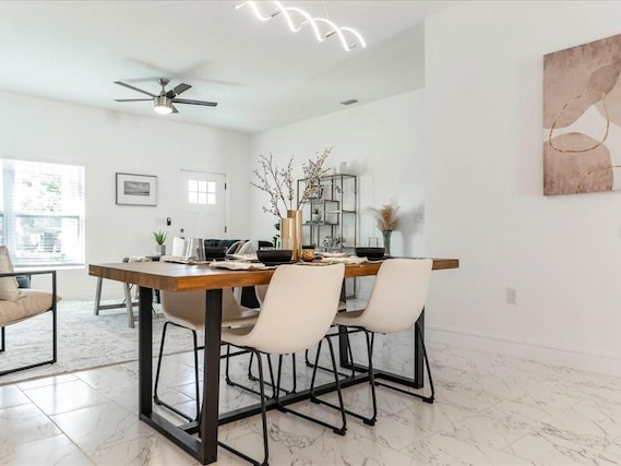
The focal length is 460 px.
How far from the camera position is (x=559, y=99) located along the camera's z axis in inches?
123

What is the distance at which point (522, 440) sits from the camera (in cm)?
196

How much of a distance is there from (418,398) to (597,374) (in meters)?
1.33

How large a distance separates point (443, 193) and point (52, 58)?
169 inches

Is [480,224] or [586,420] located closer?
[586,420]

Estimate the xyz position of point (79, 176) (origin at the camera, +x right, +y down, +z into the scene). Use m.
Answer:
(-3.34, -0.82, 6.71)

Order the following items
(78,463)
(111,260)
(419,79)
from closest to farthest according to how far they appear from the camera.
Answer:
(78,463) → (419,79) → (111,260)

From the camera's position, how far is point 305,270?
1824 mm

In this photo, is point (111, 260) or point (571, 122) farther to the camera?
point (111, 260)

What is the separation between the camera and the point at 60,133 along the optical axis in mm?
6492

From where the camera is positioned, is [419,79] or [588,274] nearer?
[588,274]

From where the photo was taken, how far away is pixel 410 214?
19.2 feet

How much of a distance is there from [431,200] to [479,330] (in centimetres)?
115

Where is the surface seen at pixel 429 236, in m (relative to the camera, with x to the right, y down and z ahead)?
(1.04, 0.03, 3.97)

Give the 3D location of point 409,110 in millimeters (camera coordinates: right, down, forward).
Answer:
(1290, -1584, 5874)

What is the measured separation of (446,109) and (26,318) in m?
3.58

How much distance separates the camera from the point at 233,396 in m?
2.54

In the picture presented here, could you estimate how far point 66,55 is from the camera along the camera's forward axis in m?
4.82

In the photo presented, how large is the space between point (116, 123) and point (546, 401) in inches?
263

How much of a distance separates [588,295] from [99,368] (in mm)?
3319

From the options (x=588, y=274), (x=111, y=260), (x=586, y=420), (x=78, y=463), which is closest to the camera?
(x=78, y=463)

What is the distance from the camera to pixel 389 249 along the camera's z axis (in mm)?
5995

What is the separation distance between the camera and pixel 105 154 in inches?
271
